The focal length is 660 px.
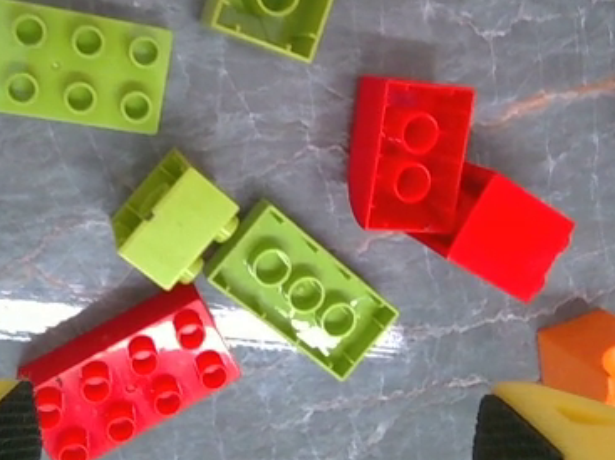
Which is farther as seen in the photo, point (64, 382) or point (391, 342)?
point (391, 342)

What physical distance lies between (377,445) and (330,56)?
0.495 feet

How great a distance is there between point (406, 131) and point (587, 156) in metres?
0.089

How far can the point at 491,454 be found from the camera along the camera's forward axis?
3.69 inches

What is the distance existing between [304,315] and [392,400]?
0.196 ft

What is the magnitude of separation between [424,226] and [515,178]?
2.22 inches

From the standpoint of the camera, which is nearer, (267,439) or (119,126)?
(119,126)

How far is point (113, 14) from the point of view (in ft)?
0.616

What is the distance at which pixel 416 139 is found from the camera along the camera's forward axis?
0.697 feet

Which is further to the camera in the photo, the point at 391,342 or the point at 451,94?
the point at 391,342

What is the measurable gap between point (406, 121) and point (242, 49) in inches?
2.22

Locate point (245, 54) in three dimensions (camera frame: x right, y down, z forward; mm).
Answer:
(-20, -56, 205)

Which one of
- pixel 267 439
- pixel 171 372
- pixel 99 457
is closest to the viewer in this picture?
pixel 171 372

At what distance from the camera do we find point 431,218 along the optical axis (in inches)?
8.57

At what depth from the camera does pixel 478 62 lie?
0.233m

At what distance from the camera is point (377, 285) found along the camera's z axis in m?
0.246

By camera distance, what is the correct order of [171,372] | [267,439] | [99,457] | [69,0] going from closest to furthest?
[69,0] → [171,372] → [99,457] → [267,439]

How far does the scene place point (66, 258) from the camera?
0.204 meters

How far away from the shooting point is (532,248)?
224 millimetres

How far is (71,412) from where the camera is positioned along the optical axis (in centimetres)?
19.9

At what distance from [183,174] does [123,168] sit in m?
0.034

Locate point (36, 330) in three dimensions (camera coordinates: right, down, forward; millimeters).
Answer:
(-87, 32, 208)

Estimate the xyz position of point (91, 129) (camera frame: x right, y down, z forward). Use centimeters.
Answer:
(-6.6, -3.1, 19.5)
